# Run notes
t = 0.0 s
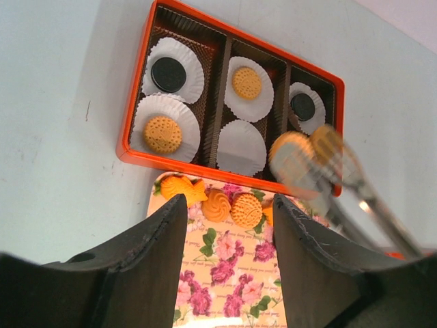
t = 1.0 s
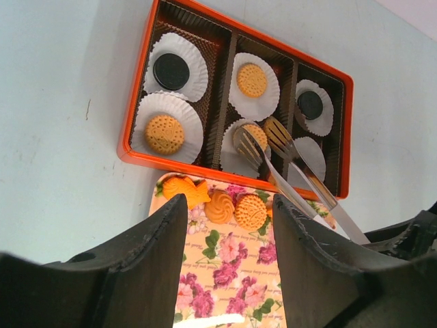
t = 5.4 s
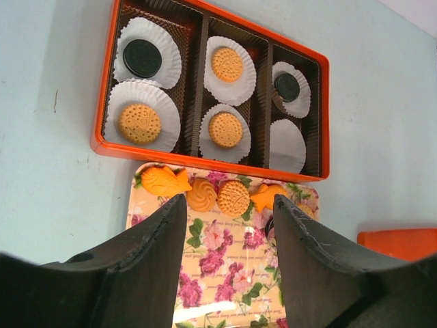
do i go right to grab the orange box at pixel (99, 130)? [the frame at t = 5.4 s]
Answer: No
